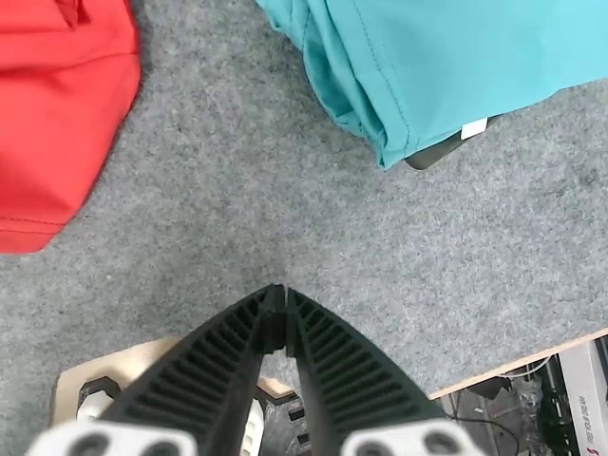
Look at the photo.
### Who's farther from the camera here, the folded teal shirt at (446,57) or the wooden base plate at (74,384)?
wooden base plate

